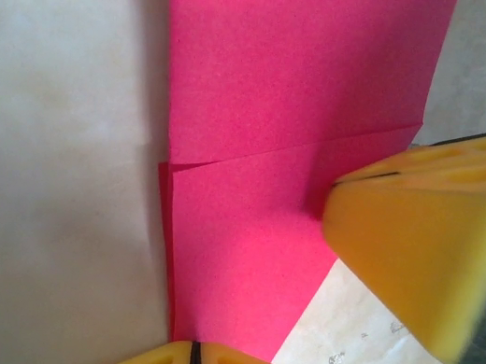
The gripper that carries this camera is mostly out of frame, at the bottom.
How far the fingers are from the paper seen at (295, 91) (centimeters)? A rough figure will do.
7 cm

